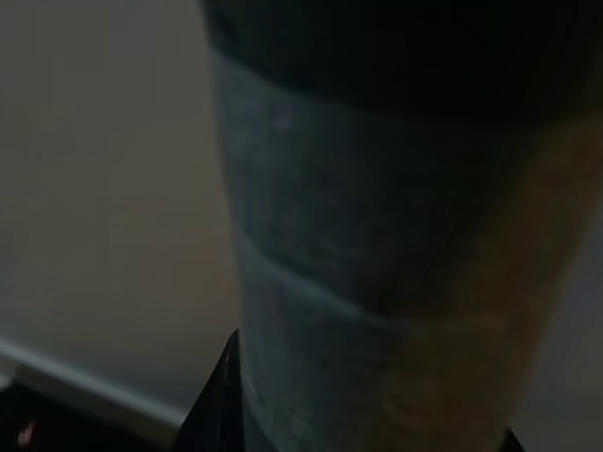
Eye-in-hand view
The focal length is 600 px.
[request] Compute the depth of the grey taped handle seen at <373, 344> in camera coordinates.
[reply] ~6.7 centimetres
[request] If I'm looking through this camera, how far away is the surface at <390, 364>?
[reply] ~6.6 centimetres
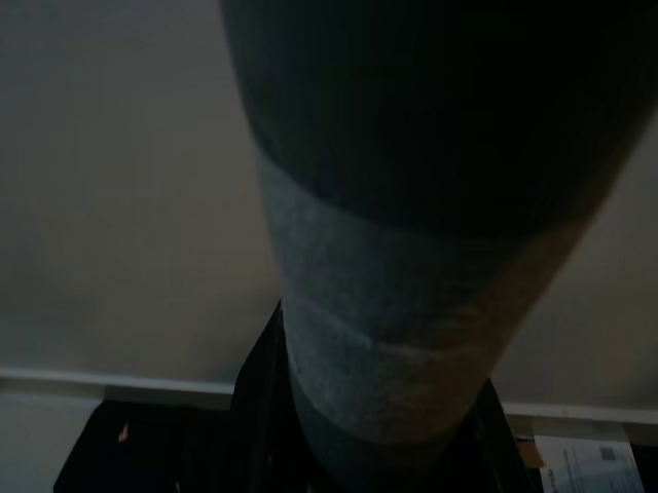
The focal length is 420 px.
[request] Compute the depth of the surface at <270, 357> in camera coordinates.
[reply] ~6.6 centimetres
[request] If I'm looking through this camera, how far away is the fat grey-banded cylinder seen at <391, 340>?
[reply] ~5.5 centimetres
